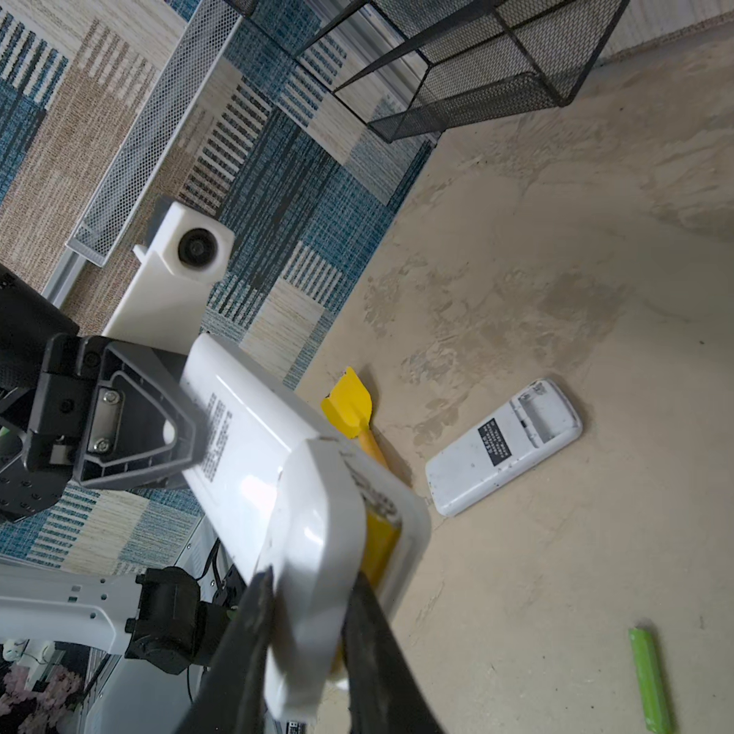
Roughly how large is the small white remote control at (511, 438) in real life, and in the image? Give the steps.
Actual span ≈ 13.1 cm
Edge pixels: (431, 492), (568, 401)
Span in the image = √((568 − 431)² + (492 − 401)²) = 164 px
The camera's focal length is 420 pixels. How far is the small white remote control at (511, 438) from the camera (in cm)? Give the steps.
Distance = focal length × actual span / span in the image = 420 × 13.1 / 164 = 33.5 cm
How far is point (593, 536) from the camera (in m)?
0.27
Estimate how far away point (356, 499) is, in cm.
8.7
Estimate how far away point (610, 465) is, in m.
0.28
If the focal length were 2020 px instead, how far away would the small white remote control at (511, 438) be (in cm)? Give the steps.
Distance = focal length × actual span / span in the image = 2020 × 13.1 / 164 = 161.4 cm
